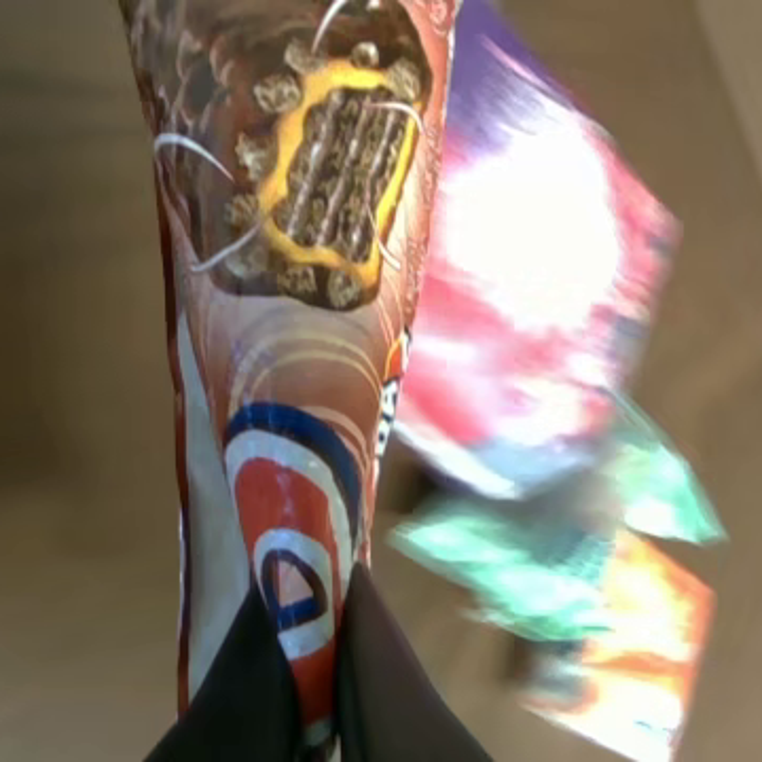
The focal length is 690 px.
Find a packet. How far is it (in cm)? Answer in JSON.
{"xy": [553, 229], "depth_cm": 20.1}
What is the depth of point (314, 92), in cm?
7.1
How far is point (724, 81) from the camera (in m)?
0.422
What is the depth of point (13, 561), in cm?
17.3
